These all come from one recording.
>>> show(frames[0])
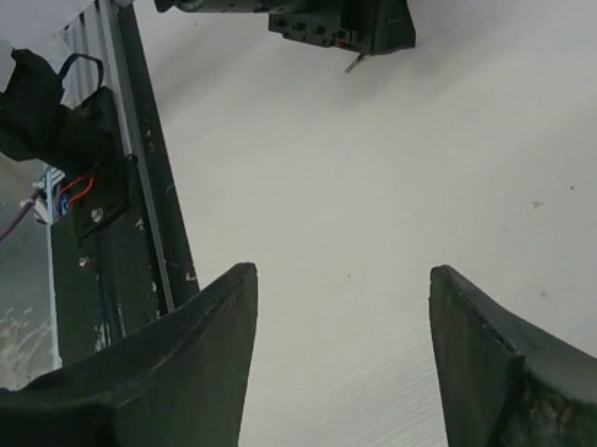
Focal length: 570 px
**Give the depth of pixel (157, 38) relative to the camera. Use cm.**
About 69.9 cm.

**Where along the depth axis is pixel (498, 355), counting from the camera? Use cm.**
Its depth is about 8.5 cm.

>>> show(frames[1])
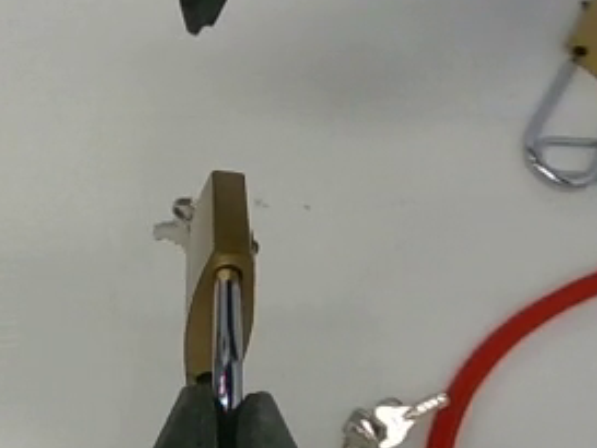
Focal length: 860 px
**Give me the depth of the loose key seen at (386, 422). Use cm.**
I'd estimate 39.1 cm.

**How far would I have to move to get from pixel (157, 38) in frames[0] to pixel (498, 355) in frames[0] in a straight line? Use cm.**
My estimate is 69.2 cm.

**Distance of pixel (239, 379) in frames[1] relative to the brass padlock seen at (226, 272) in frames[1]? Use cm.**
The distance is about 2.2 cm.

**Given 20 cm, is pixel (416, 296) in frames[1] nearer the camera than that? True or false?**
false

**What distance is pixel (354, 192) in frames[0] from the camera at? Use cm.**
I'd estimate 44.5 cm.

